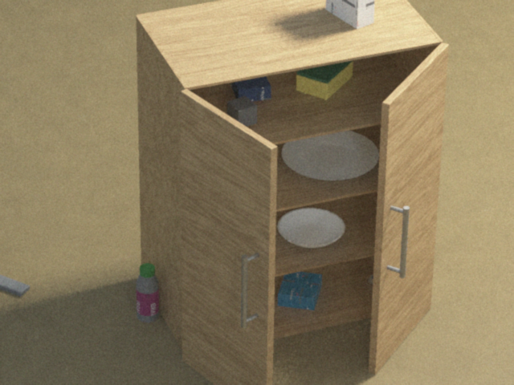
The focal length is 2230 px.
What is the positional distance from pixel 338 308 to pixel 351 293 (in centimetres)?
5.7

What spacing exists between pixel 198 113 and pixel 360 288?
0.695m

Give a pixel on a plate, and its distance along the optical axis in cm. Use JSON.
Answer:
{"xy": [332, 156], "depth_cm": 420.3}

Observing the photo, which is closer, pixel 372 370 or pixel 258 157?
pixel 258 157

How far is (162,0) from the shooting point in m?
5.327

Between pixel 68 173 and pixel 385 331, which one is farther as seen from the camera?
pixel 68 173

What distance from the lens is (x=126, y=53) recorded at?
511.5 centimetres

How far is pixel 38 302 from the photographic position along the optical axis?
4.310 meters

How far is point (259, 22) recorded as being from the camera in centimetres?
404.2

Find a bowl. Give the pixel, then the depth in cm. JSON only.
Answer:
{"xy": [311, 227], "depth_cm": 426.2}

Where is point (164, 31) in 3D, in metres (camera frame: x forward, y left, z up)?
(4.008, 0.167, 0.289)

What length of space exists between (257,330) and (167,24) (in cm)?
58.1

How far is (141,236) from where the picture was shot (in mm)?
4316

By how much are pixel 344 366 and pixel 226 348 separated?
25.9cm

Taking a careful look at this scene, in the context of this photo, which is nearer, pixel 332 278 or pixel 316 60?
pixel 316 60

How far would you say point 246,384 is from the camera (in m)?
4.012

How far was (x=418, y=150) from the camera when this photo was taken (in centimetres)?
399.6

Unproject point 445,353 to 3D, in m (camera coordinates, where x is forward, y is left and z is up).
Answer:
(4.193, -0.354, -0.303)

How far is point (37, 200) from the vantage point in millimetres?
4607
